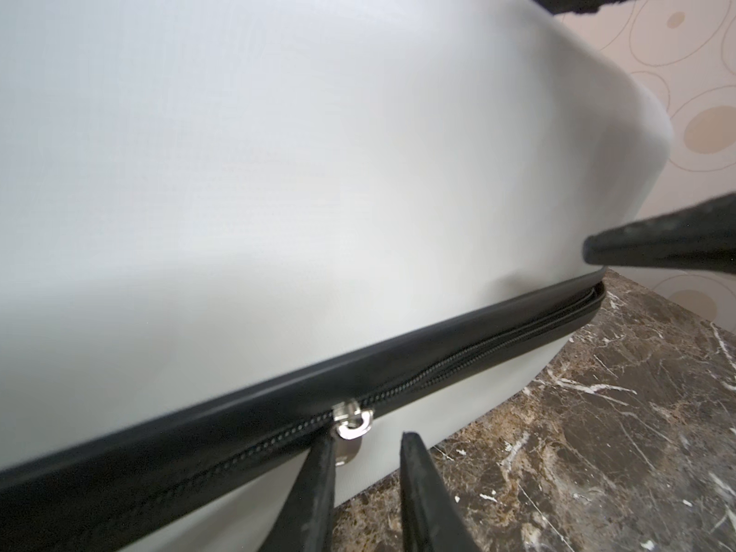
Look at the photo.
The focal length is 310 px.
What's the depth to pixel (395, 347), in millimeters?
I'd estimate 92 mm.
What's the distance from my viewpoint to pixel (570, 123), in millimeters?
I'd say 94 mm.
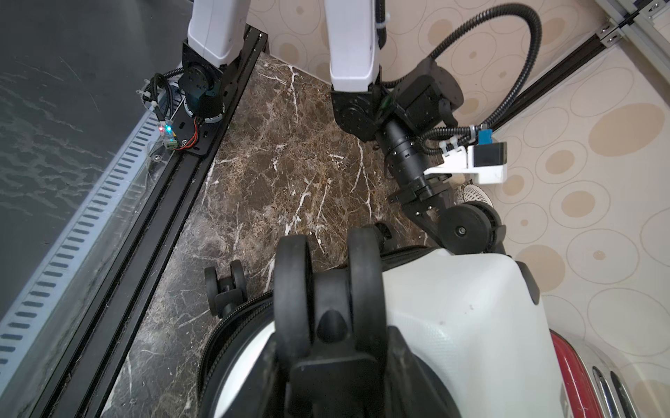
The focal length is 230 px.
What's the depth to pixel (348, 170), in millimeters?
I'd estimate 568 mm.
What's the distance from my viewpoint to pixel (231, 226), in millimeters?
I'd say 408 mm.
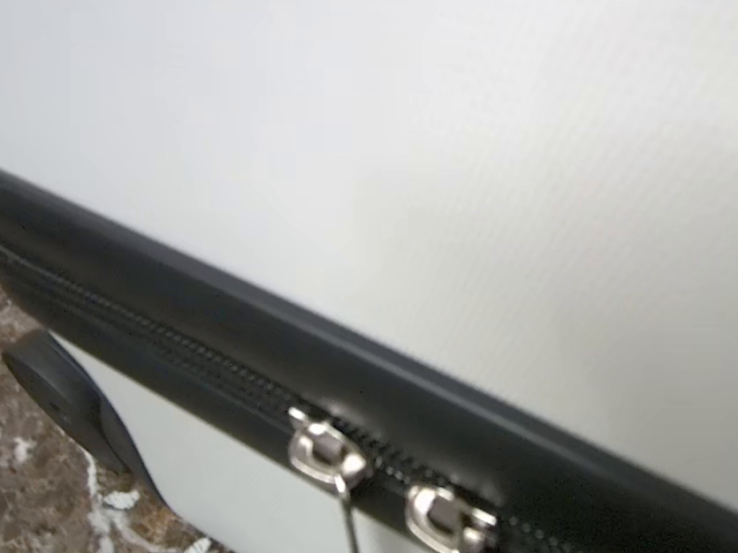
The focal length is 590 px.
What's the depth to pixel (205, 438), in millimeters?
I'd estimate 135 mm.
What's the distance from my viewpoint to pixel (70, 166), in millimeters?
I'd say 106 mm.
